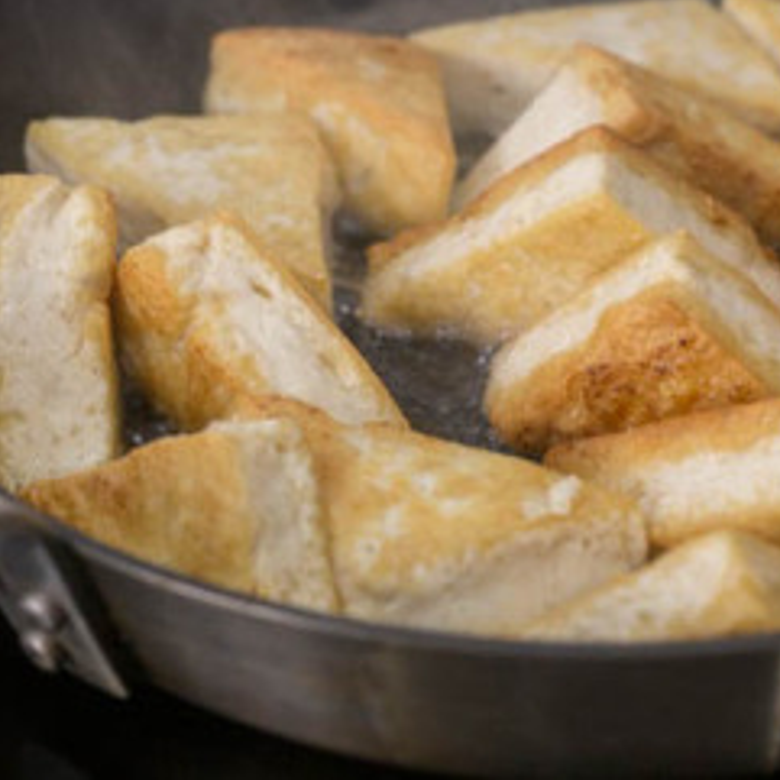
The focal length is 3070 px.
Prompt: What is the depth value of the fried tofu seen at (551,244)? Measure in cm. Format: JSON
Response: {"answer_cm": 50.1}

